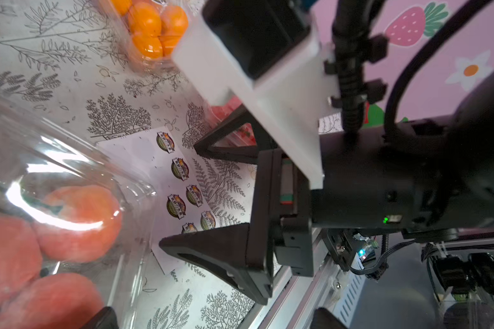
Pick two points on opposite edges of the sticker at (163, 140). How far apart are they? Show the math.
True size ≈ 2.3 cm
Edges: (158, 132), (171, 152)
Size in pixels = √((171 − 158)² + (152 − 132)²) = 24 px
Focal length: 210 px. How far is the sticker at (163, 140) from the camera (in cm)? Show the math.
Depth = focal length × true size ÷ size in pixels = 210 × 2.3 ÷ 24 = 20.1 cm
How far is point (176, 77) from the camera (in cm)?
24.5
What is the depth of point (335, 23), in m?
0.084
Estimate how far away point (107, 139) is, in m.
0.184
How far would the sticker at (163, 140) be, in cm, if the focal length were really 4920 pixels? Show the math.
Depth = focal length × true size ÷ size in pixels = 4920 × 2.3 ÷ 24 = 471.5 cm
